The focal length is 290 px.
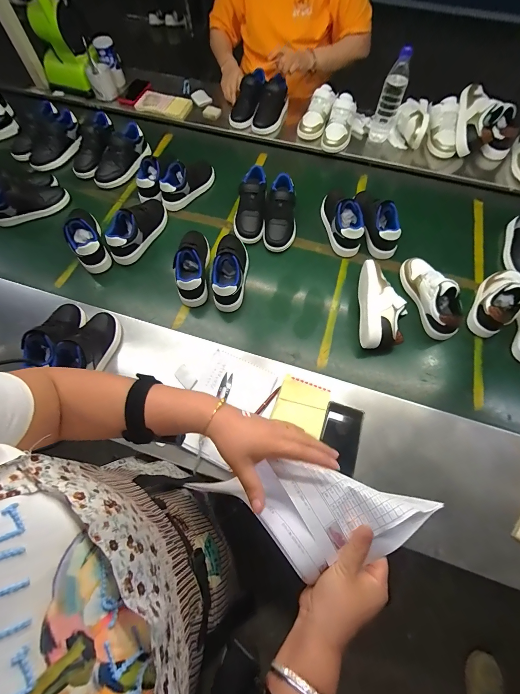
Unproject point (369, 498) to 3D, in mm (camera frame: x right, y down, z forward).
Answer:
(121, 167, 323)

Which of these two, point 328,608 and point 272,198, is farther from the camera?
point 272,198

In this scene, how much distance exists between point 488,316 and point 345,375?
0.366m

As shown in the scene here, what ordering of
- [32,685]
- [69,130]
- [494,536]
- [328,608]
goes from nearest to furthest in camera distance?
[32,685]
[328,608]
[494,536]
[69,130]

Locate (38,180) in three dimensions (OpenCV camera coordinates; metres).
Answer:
(-0.653, -0.490, 0.866)

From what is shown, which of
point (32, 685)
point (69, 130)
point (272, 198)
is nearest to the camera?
point (32, 685)

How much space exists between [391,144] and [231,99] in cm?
57.2

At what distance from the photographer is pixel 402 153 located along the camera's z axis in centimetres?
95.5

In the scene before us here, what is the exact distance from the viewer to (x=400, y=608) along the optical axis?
100.1cm

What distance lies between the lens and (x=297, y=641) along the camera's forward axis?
0.919ft

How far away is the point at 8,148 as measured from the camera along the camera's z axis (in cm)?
93.3

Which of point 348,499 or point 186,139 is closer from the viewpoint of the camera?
point 348,499

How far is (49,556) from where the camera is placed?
0.167 m

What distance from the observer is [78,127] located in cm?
92.8

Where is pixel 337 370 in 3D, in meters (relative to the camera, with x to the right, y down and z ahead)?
(0.180, 0.054, 0.684)

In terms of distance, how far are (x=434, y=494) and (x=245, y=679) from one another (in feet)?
1.492

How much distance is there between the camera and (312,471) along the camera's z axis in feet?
1.133

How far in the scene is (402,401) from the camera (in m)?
0.612

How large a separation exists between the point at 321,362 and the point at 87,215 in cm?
78.1

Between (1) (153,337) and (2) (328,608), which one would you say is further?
(1) (153,337)

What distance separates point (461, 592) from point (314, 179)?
1.455m

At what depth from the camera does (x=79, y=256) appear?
29.54 inches

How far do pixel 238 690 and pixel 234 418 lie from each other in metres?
0.236
